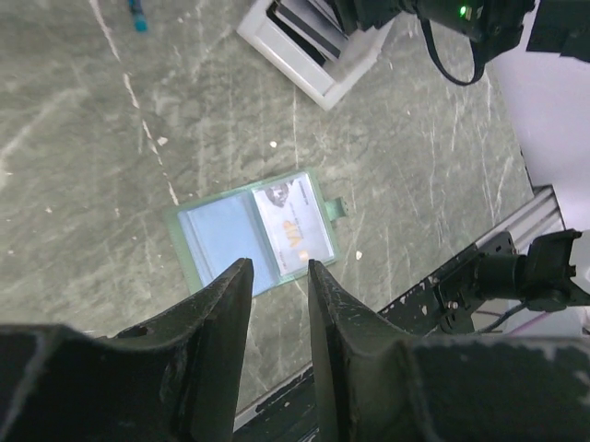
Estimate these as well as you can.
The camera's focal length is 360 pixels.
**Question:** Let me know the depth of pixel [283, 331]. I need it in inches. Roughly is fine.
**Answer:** Roughly 14in

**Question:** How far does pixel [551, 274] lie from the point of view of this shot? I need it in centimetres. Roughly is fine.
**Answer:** Roughly 40cm

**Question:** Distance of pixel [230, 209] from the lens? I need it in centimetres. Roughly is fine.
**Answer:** Roughly 34cm

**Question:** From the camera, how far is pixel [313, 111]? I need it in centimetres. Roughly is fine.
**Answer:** Roughly 41cm

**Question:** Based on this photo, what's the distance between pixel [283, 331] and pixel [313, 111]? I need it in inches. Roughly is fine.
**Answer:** Roughly 10in

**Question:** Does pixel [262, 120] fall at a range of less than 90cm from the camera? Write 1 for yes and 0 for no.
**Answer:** 1

